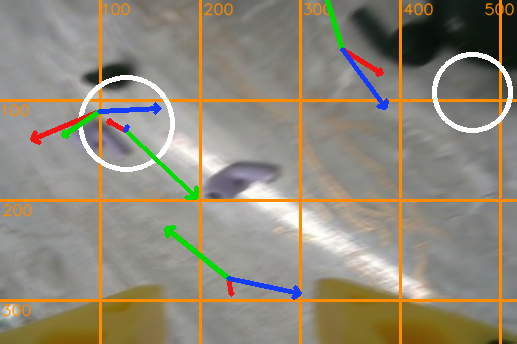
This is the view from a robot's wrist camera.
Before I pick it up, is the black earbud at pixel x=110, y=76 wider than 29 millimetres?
No
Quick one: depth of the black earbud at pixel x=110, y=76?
198 millimetres
